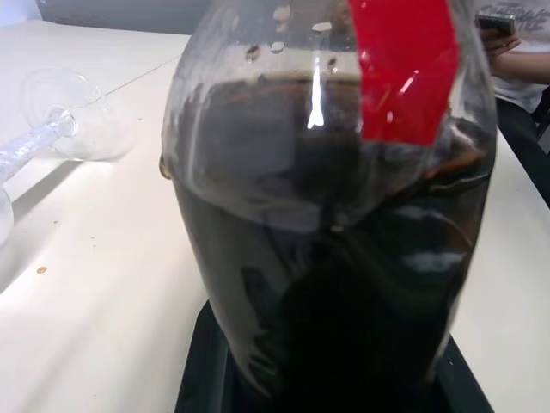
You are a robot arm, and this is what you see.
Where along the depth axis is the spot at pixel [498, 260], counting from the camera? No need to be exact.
around 19 centimeters
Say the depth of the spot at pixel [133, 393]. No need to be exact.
around 13 centimeters
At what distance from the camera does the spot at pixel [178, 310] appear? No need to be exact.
around 16 centimeters
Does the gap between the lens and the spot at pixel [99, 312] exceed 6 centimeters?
yes
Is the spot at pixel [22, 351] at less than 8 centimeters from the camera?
no
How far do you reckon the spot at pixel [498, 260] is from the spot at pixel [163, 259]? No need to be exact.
around 19 centimeters
